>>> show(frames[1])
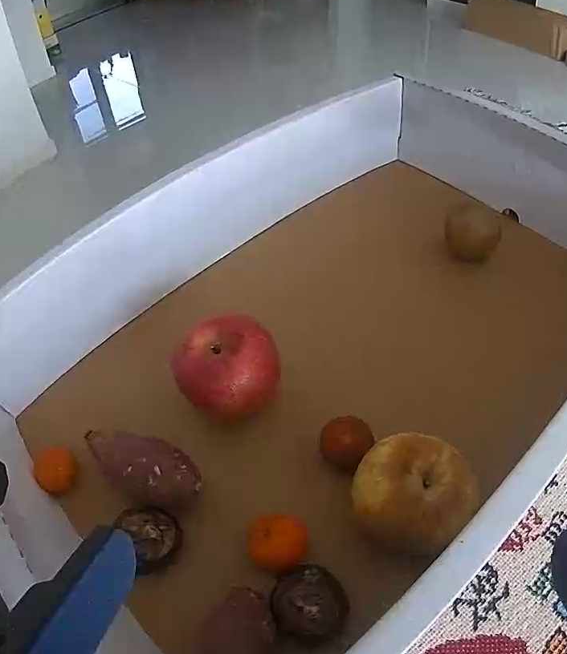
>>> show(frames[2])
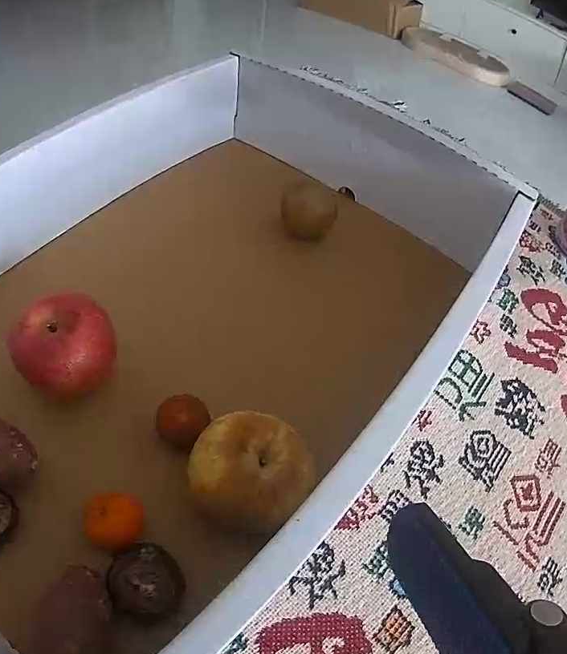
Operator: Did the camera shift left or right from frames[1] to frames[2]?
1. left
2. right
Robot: 2. right
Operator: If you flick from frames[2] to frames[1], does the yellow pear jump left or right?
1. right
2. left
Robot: 1. right
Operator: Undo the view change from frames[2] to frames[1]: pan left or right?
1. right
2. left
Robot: 1. right
